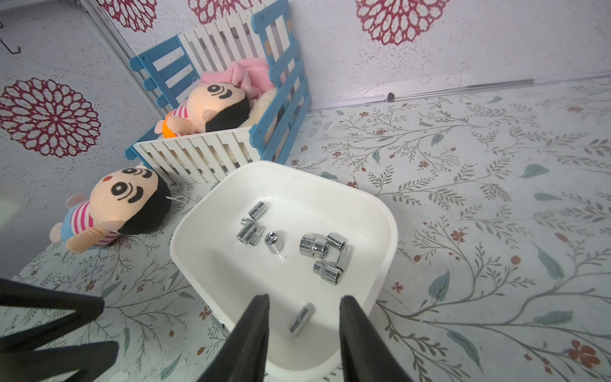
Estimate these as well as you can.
(1) Of the single screw located at (300, 319) and the toy crib located at (215, 149), which is nearer to your fingertips?
Solution: The single screw.
